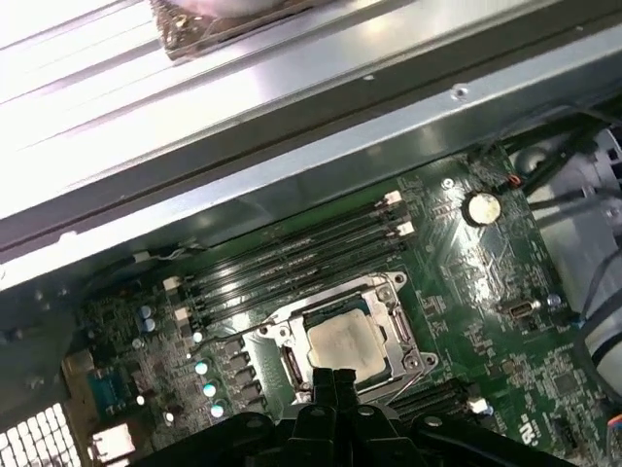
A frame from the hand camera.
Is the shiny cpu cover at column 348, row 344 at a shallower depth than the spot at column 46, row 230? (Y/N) N
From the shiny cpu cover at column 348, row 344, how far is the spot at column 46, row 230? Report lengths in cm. Roughly 18.0 cm.
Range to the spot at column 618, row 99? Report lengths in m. About 0.244 m from the camera.
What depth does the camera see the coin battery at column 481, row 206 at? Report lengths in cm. 24.4 cm, roughly.
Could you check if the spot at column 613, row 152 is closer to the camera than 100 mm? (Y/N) N
